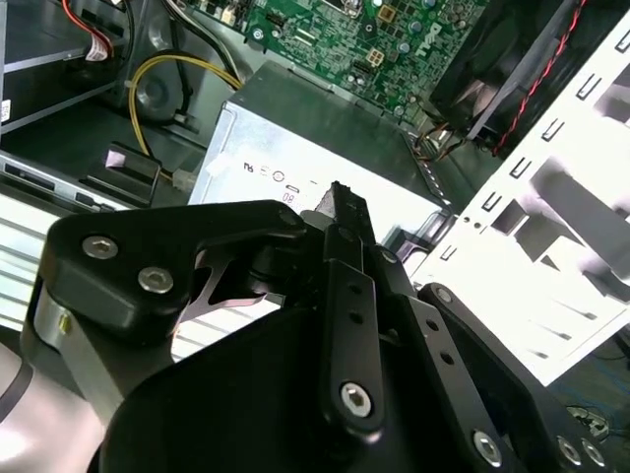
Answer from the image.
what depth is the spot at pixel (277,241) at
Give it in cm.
11 centimeters

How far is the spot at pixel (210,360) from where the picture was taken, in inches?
3 inches

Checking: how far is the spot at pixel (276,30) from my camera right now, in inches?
12 inches

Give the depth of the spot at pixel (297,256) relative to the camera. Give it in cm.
11 centimeters

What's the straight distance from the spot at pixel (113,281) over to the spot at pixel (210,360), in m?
0.02 meters

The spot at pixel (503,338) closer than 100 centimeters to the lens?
Yep

